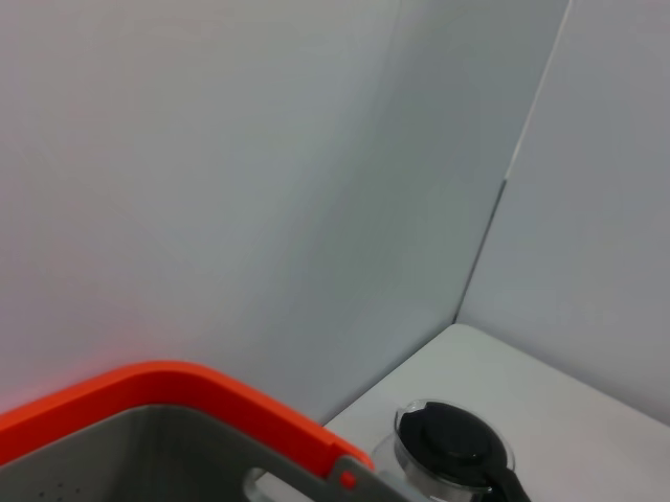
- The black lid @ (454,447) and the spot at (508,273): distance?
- Around 16.5in.
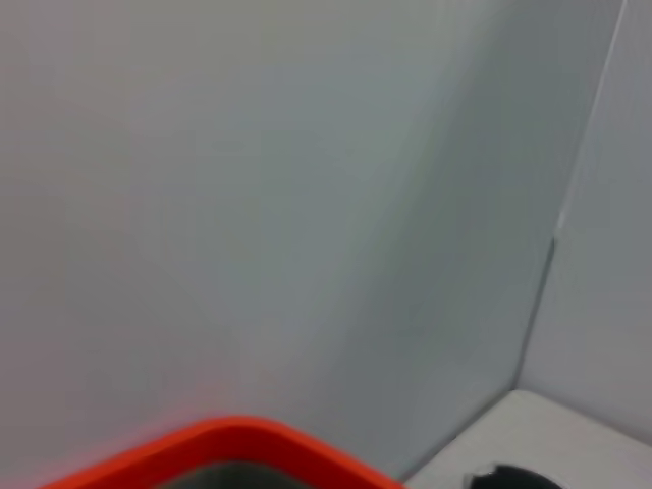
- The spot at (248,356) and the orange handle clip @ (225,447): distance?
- Around 2.1in.
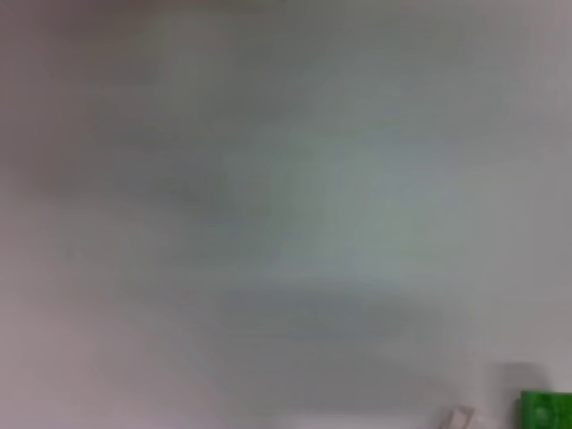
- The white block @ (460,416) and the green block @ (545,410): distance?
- Around 1.1in.
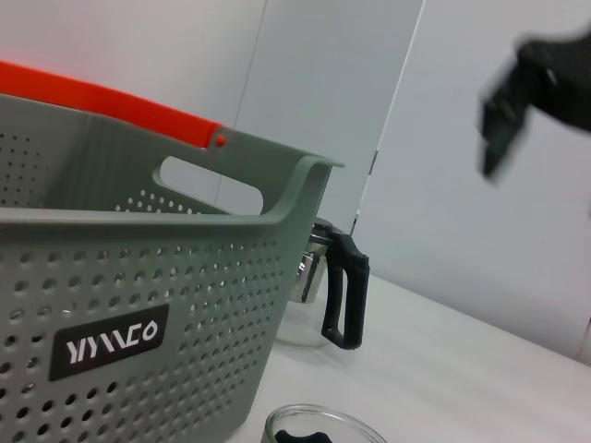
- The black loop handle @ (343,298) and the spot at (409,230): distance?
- Around 15.3in.
